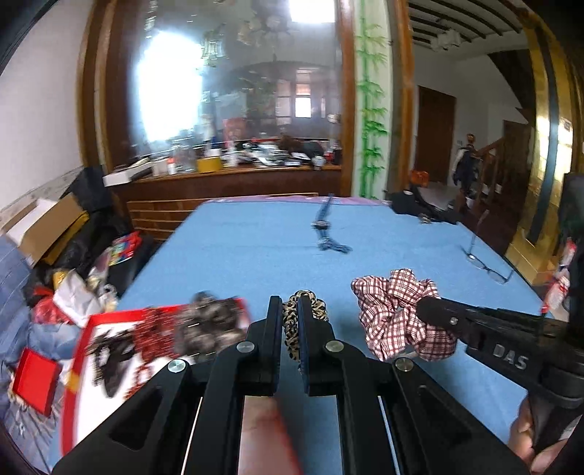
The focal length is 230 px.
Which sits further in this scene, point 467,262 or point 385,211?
point 385,211

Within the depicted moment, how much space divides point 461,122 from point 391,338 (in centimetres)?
553.8

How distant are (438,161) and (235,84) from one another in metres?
4.604

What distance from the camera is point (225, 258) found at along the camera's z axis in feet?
1.476

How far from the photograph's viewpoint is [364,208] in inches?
27.18

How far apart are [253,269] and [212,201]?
0.431 m

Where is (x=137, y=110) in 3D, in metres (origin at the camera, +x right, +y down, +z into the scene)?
(-0.876, -0.765, 0.891)

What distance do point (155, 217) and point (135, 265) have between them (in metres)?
0.272

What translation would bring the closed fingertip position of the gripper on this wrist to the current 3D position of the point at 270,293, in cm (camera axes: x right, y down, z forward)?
(-3.2, 4.5, 23.0)

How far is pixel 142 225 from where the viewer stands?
3.362 ft

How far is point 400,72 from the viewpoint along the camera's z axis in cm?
64.7

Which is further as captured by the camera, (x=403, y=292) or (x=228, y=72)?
(x=228, y=72)

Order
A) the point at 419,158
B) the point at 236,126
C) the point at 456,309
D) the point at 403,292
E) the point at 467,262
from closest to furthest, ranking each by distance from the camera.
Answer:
the point at 456,309 < the point at 403,292 < the point at 467,262 < the point at 236,126 < the point at 419,158

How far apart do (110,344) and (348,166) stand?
92.5 centimetres

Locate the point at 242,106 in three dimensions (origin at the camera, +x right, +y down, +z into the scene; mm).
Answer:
(-220, -634, 876)

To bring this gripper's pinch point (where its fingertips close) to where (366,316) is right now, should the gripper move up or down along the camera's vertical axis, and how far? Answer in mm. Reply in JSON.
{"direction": "down", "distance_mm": 23}

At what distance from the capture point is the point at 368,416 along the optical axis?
45 millimetres

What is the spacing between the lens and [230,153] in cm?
83.9

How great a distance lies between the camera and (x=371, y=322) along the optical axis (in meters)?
0.162

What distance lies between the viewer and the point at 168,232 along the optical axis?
1.010m

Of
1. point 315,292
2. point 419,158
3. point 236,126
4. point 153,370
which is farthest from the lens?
point 419,158

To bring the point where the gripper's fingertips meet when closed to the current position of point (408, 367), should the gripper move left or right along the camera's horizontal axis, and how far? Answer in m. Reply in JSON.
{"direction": "right", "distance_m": 0.042}

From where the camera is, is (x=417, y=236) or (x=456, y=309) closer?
(x=456, y=309)

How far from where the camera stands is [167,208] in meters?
0.934

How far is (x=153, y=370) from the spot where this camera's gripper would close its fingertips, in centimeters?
22.4

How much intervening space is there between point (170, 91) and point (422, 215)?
4.190ft

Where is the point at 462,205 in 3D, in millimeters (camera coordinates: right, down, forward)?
(2477, -563, 2504)
